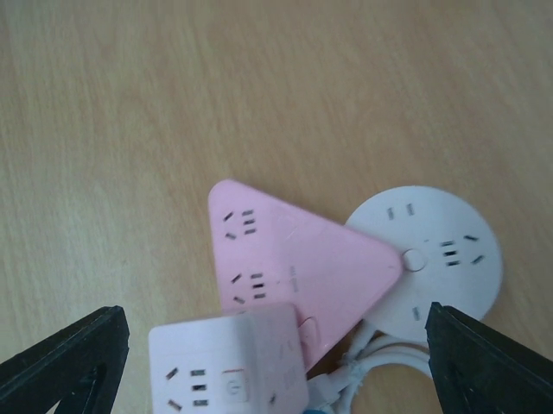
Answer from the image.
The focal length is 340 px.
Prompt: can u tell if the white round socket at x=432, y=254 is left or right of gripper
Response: Right, judging by the image.

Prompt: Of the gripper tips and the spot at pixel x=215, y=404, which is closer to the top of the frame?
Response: The gripper tips are nearer the top of the frame than the spot at pixel x=215, y=404.

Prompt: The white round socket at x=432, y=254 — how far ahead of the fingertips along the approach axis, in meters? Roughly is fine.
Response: About 0.11 meters.

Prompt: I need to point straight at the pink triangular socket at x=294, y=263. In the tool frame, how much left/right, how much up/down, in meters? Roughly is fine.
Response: To line the gripper up with the pink triangular socket at x=294, y=263 in its own frame, it should move 0.01 meters to the right and 0.05 meters down.

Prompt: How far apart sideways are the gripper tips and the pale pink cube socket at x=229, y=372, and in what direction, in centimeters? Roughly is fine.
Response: Approximately 2 centimeters to the left.

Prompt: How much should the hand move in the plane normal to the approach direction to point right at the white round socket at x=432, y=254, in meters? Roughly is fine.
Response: The in-plane displacement from the gripper axis to the white round socket at x=432, y=254 amounts to 0.10 meters to the right and 0.05 meters down.

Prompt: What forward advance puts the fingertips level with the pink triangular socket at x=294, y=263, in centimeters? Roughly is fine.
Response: 10 centimeters.

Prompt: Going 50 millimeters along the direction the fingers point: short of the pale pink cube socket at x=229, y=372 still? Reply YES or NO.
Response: NO

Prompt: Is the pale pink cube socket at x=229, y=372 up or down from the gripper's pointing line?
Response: In the end effector's frame, the vertical direction toward the pale pink cube socket at x=229, y=372 is down.

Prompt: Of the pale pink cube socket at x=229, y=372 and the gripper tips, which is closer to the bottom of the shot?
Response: The pale pink cube socket at x=229, y=372 is nearer the bottom of the shot than the gripper tips.

